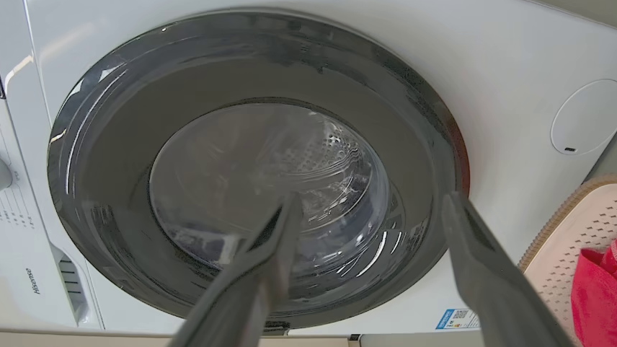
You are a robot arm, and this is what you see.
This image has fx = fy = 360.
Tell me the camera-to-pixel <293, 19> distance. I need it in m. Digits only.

0.33

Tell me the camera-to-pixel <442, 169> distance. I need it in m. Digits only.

0.42

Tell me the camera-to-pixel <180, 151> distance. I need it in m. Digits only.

0.46

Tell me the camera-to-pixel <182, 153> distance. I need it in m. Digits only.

0.47

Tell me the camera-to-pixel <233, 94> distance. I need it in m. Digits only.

0.38

